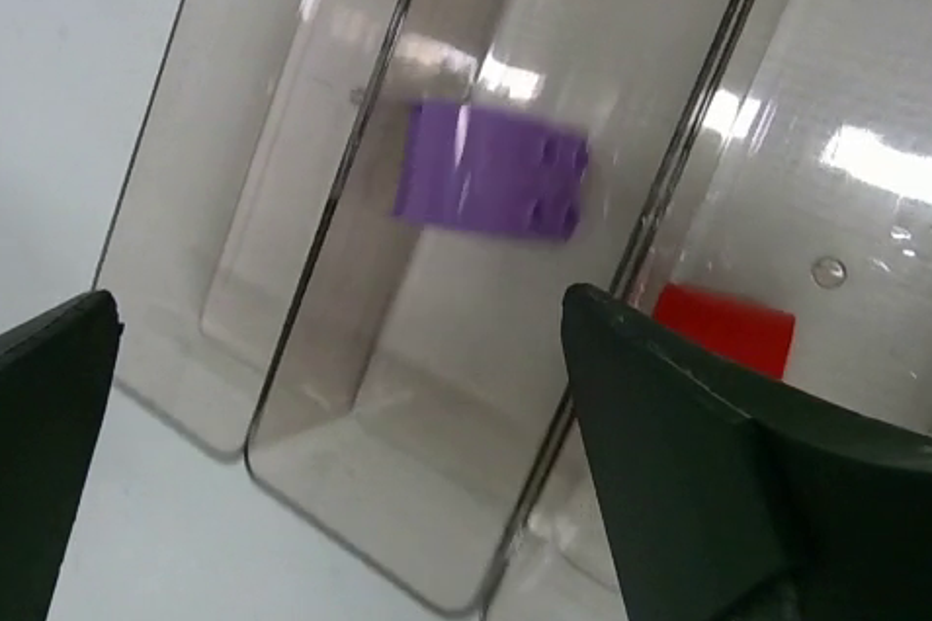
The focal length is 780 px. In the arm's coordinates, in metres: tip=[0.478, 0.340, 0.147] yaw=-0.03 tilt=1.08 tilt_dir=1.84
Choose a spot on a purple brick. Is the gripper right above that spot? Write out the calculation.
Purple brick: pixel (493, 170)
Where the gripper would land: (521, 301)
Error right in the picture: about 0.007 m (as if seen from straight overhead; perspective puts the point's pixel left of the landing spot)
Error up in the picture: about 0.036 m
Picture right, in the arm's axes = (cos(yaw), sin(yaw)) = (cos(-0.03), sin(-0.03)) = (1.000, -0.030)
Picture up, in the arm's axes = (-sin(yaw), cos(yaw)) = (0.030, 1.000)
Move = error right * picture right + error up * picture up = 0.007 * (1.000, -0.030) + 0.036 * (0.030, 1.000) = (0.008, 0.036) m
Target = tip + move = (0.478, 0.340) + (0.008, 0.036) = (0.486, 0.376) m
Distance to move = sqrt(0.008^2 + 0.036^2) = 0.037 m
Lined up (within 0.02 m)? 0.037 >= 0.02, so no
